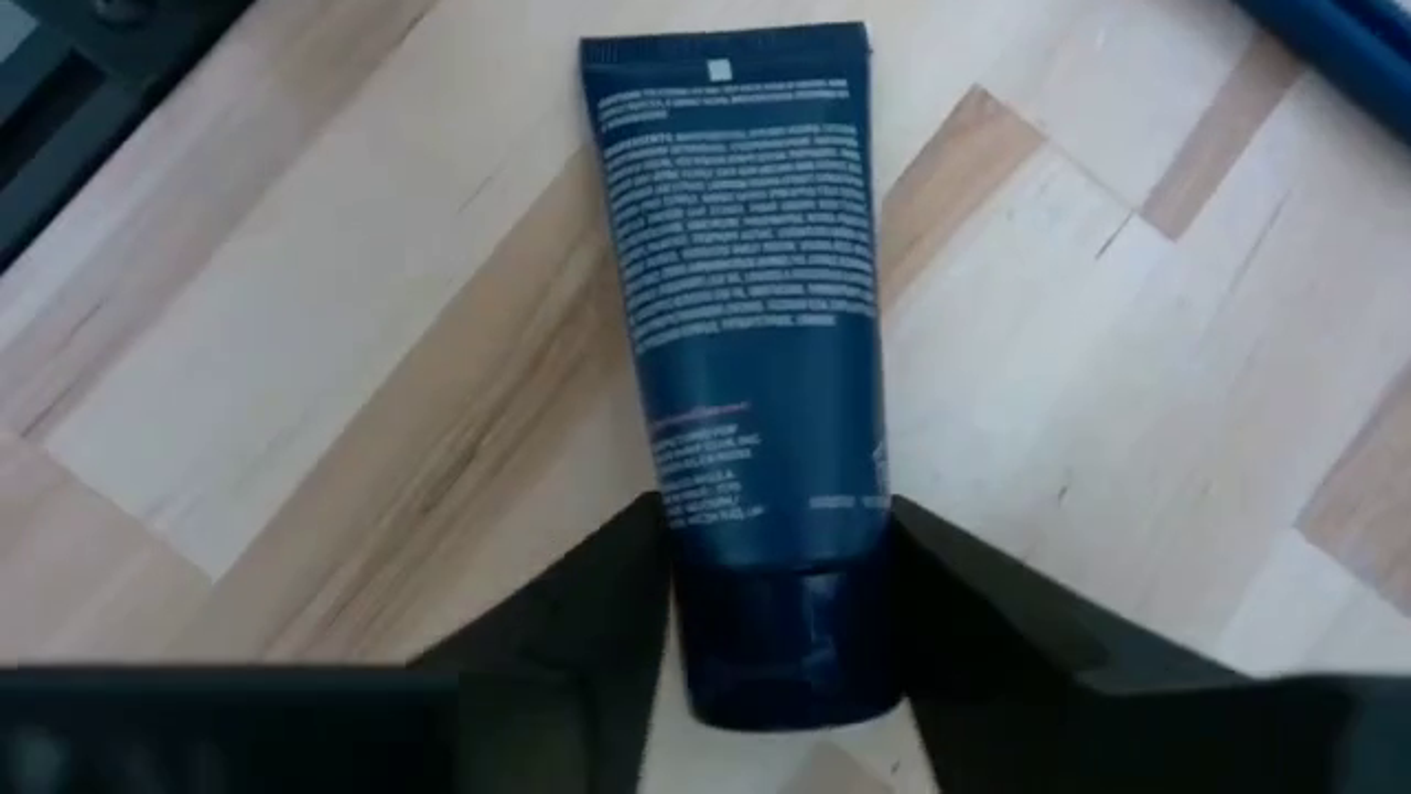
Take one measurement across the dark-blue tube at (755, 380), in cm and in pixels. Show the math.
Actual size ≈ 3.1 cm
Edge pixels: (639, 388), (879, 373)
Apparent size = sqrt((879 - 639)^2 + (388 - 373)^2) = 240 px
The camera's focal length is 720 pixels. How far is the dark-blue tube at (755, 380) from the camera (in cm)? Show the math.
Depth = focal length * actual size / apparent size = 720 * 3.1 / 240 = 9.3 cm
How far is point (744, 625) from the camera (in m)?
0.09
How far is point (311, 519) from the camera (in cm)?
10.0
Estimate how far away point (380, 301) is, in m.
0.10
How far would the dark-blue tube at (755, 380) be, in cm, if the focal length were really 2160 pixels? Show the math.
Depth = focal length * actual size / apparent size = 2160 * 3.1 / 240 = 27.9 cm
